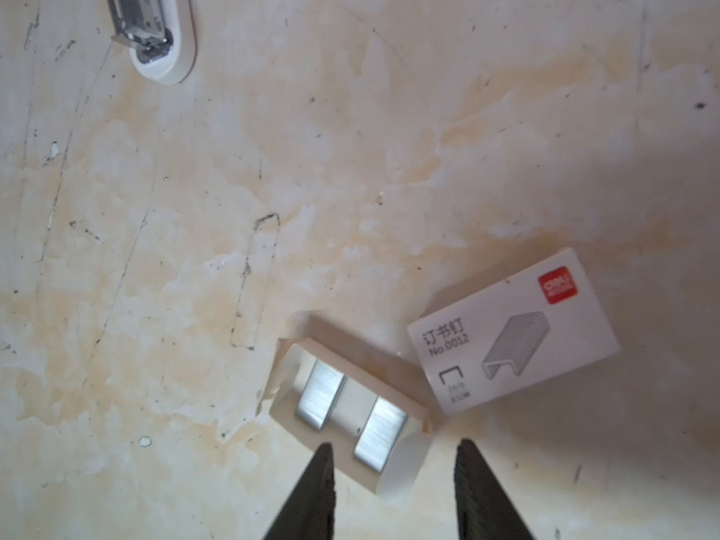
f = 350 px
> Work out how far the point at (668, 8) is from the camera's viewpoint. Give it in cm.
9.1 cm.
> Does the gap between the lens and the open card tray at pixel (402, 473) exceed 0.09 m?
Yes.
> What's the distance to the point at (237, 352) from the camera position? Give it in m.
0.158 m.
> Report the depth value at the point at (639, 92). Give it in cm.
9.5 cm.
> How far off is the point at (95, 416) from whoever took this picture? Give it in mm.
195 mm.
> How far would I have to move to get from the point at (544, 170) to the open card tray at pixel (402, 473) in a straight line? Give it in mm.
104 mm.
